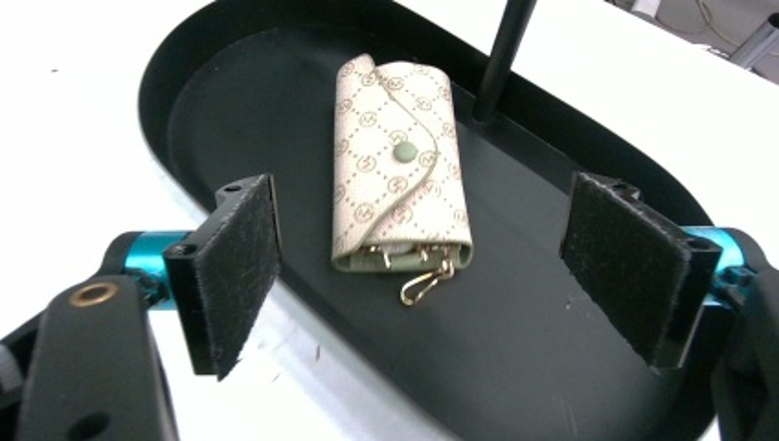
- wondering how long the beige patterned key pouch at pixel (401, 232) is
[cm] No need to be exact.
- Approximately 12 centimetres.
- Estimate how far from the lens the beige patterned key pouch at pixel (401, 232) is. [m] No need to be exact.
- The depth is 0.17 metres.
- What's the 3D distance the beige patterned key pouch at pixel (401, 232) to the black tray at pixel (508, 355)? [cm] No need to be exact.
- That's roughly 7 centimetres.
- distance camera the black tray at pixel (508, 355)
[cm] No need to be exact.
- The black tray at pixel (508, 355) sits about 17 centimetres away.
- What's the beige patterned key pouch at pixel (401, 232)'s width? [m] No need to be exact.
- I'd estimate 0.06 metres.
